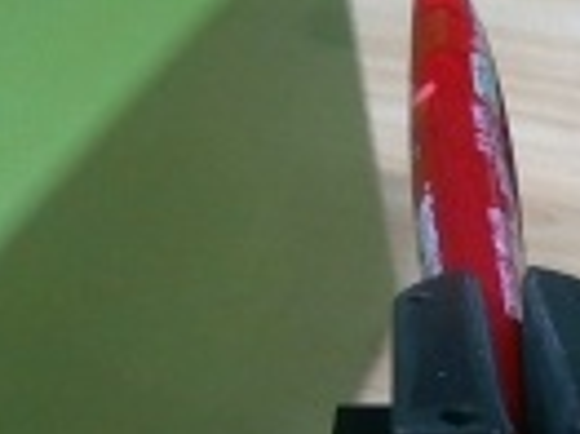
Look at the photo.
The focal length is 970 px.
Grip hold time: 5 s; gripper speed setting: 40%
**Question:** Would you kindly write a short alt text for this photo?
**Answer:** A dark gripper holds a slim red object with pale printing beside a green surface.

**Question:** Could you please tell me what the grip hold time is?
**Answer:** The grip hold time is 5 s.

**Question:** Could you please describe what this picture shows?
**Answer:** A close-up view shows two dark gripper fingers around a red object with pale markings, with a green surface partly in shadow on the left and light wood behind.

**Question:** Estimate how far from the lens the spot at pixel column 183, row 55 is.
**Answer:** 16.2 centimeters

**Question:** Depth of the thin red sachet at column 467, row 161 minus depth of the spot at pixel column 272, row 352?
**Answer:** -8.4 centimeters

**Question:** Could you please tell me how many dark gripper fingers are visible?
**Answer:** Two gripper fingers

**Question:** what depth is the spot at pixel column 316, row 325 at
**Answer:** 22.5 centimeters

